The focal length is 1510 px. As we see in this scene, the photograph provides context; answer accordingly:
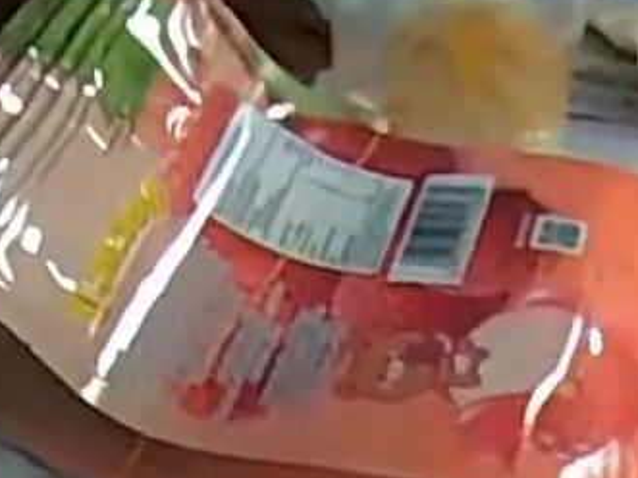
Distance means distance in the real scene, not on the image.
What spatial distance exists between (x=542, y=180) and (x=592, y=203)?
0.77 inches

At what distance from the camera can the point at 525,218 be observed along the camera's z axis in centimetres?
49.7

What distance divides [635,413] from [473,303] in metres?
0.06

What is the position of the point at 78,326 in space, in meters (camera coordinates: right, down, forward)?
(-0.072, 0.026, 0.447)

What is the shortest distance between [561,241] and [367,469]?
0.11m

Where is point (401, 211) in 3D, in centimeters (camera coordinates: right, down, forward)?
(2.8, -1.0, 52.1)

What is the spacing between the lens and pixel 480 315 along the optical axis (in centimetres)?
47.0

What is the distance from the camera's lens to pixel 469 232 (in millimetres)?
506

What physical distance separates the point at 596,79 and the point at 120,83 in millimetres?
221

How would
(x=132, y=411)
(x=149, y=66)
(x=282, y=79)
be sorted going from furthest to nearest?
(x=282, y=79)
(x=149, y=66)
(x=132, y=411)

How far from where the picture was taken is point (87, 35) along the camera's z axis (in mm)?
486

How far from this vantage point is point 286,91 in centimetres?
54.6

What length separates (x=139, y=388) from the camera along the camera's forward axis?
45.3 cm

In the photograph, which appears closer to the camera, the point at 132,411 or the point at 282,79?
the point at 132,411

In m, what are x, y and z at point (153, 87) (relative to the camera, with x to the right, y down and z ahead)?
(-0.055, -0.050, 0.498)

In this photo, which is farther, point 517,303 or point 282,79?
point 282,79

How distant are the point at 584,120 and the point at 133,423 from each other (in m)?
0.25

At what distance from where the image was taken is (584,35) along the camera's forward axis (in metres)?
0.62

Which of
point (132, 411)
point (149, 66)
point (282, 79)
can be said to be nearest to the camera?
point (132, 411)

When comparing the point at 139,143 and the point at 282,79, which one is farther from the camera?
the point at 282,79

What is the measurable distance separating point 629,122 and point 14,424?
11.25 inches

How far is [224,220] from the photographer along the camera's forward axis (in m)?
0.51

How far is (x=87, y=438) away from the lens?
1.477 ft
